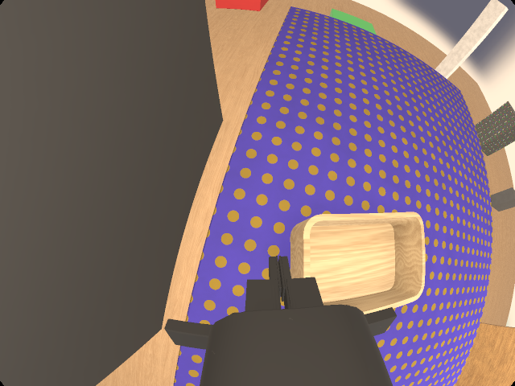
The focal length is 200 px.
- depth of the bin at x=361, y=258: 246 millimetres
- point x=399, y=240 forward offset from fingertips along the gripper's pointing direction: 116 millimetres
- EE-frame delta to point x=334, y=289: Right by 93 millimetres, down by 132 millimetres, forward by 85 millimetres
